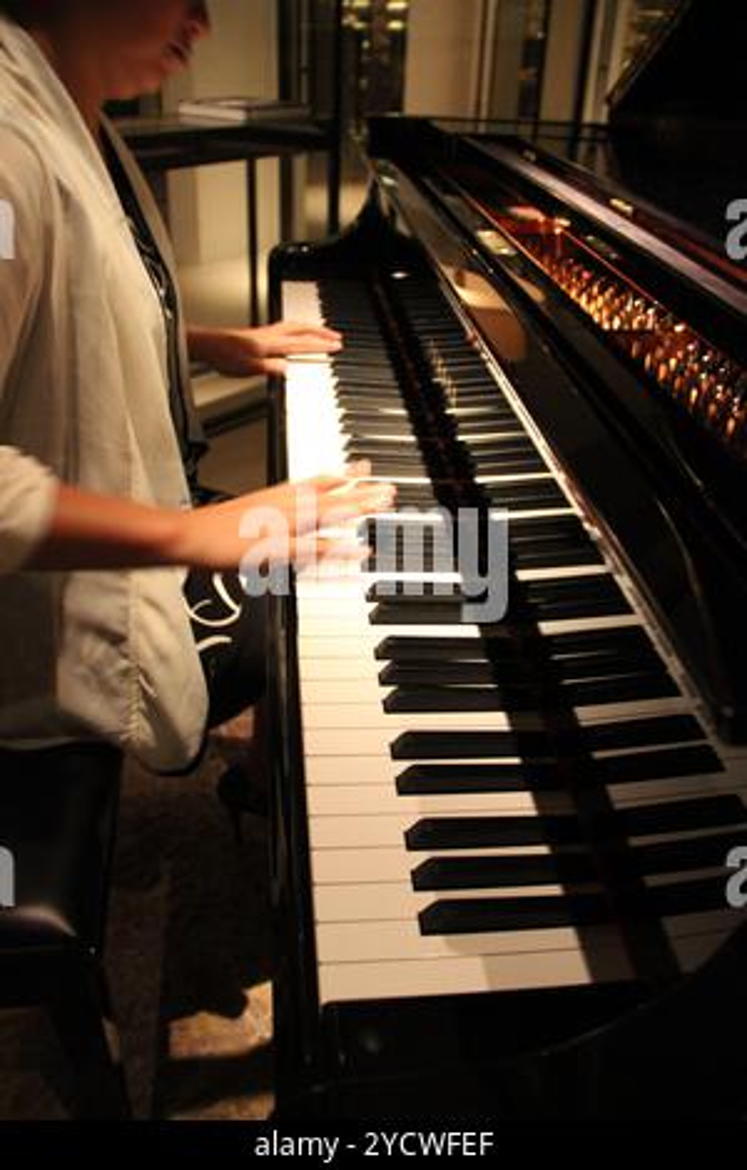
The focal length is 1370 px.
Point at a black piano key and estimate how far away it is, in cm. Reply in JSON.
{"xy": [521, 695], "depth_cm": 42.5}
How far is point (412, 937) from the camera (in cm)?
35.6
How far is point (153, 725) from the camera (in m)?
0.482
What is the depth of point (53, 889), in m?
0.426
